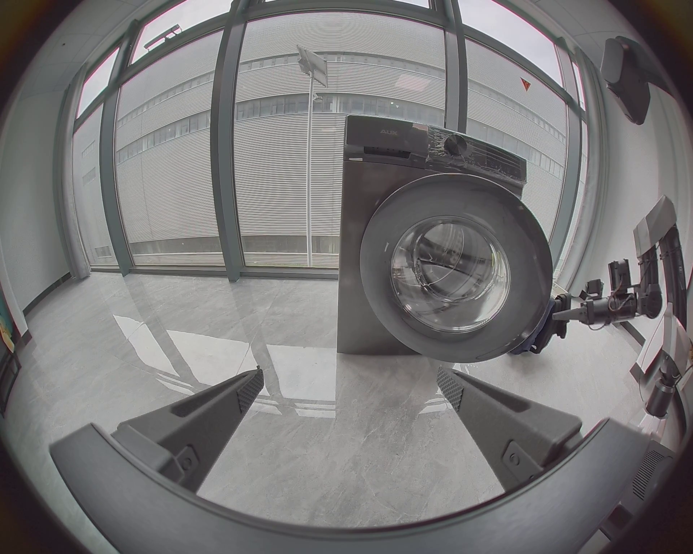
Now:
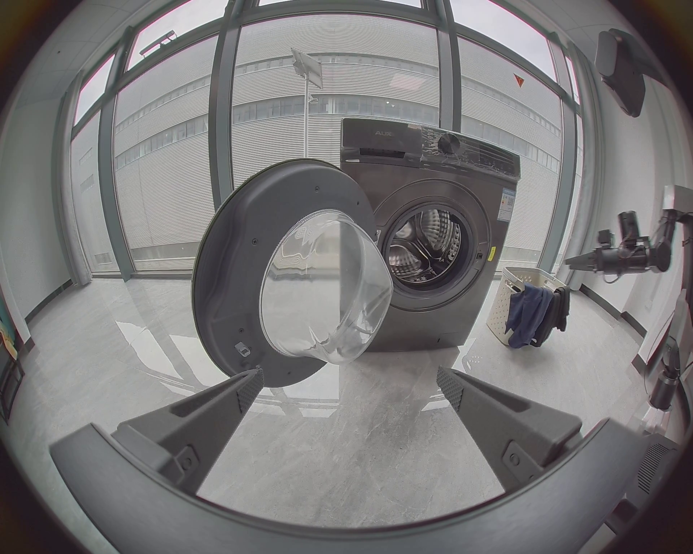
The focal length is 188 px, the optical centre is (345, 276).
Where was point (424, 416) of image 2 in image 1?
[421, 421]
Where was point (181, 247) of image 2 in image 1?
[180, 242]
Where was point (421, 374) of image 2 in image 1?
[420, 379]
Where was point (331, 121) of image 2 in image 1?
[335, 120]
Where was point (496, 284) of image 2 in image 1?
[498, 289]
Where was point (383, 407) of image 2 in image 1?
[380, 411]
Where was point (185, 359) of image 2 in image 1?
[181, 357]
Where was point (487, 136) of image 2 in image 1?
[492, 139]
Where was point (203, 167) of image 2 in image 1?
[204, 162]
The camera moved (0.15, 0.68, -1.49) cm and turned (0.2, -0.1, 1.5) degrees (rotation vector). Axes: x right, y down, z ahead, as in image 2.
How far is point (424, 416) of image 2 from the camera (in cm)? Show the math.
In image 1: (421, 421)
Lens distortion: too large to triangulate
Estimated depth ≈ 51.3 cm
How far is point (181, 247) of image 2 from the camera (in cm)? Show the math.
In image 1: (180, 242)
Lens distortion: too large to triangulate
Estimated depth ≈ 126.1 cm
